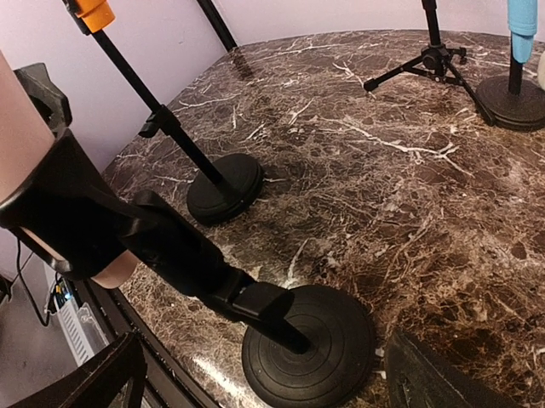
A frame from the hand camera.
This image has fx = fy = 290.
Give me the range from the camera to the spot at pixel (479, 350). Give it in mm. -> Around 157 mm.
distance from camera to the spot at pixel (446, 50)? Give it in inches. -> It's about 12.7 in away.
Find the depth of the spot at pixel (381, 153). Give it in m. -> It's roughly 0.318 m from the lens.
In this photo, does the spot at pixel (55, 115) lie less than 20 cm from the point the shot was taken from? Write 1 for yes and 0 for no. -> 1
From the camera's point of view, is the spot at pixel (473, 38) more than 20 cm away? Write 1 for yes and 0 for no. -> 1
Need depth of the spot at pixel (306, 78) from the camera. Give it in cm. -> Close to 50.8 cm.
